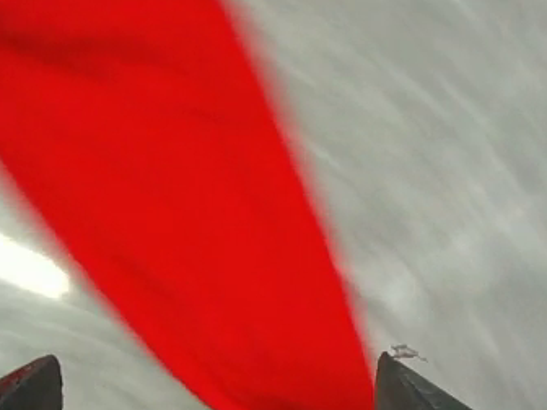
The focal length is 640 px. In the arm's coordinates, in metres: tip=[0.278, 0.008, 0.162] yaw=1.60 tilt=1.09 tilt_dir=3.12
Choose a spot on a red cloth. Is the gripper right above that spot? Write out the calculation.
Red cloth: at (64, 30)
Where the gripper would land: (195, 404)
Offset right in the picture ~ -0.069 m
Offset up in the picture ~ 0.181 m
Picture right, in the arm's axes = (cos(yaw), sin(yaw)) = (cos(1.60), sin(1.60)) = (-0.029, 1.000)
Picture up, in the arm's axes = (-sin(yaw), cos(yaw)) = (-1.000, -0.029)
Move = offset right * picture right + offset up * picture up = -0.069 * (-0.029, 1.000) + 0.181 * (-1.000, -0.029) = (-0.179, -0.074) m
New position = tip + move = (0.278, 0.008) + (-0.179, -0.074) = (0.099, -0.066) m
Distance to move = sqrt((-0.179)**2 + (-0.074)**2) = 0.194 m
Lined up (within 0.02 m)? 0.194 >= 0.02, so no
